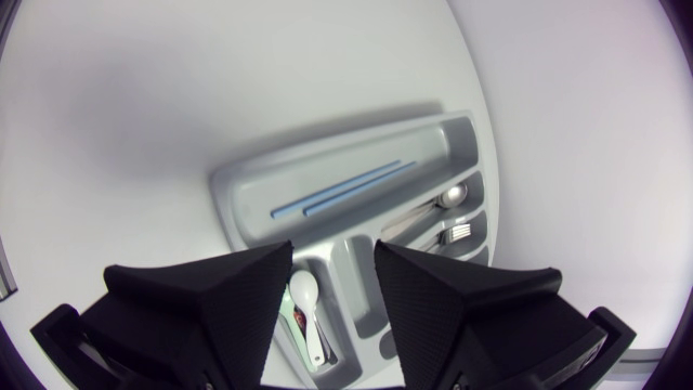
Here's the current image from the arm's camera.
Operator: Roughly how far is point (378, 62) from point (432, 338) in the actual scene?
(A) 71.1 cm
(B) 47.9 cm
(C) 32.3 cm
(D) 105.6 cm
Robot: C
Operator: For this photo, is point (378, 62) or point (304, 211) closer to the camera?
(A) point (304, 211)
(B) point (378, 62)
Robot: A
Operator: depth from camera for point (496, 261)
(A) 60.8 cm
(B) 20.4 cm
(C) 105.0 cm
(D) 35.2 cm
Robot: A
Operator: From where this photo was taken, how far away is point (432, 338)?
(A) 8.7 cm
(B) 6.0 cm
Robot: B
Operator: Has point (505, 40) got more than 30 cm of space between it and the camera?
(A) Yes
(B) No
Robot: A
